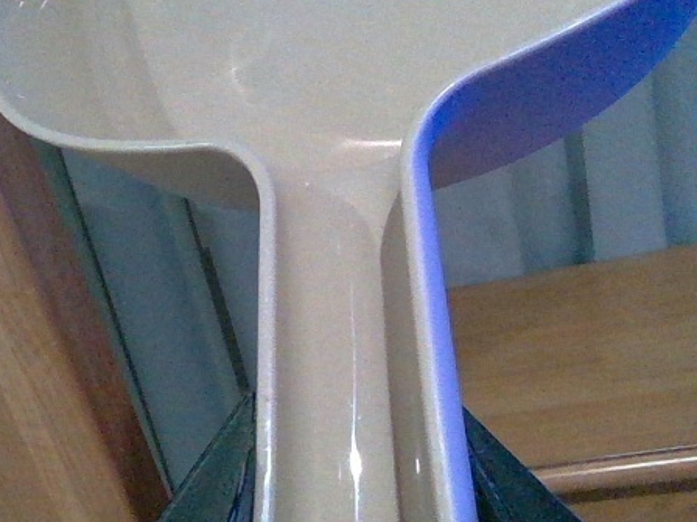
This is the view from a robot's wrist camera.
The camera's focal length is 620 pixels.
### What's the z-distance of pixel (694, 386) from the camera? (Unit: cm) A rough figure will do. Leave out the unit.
56

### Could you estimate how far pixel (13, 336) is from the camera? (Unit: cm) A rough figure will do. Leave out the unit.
40

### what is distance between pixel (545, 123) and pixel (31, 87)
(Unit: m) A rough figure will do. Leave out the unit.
0.15

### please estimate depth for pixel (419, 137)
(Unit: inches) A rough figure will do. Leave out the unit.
4

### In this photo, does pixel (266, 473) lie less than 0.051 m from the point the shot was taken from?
no

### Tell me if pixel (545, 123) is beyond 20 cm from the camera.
no

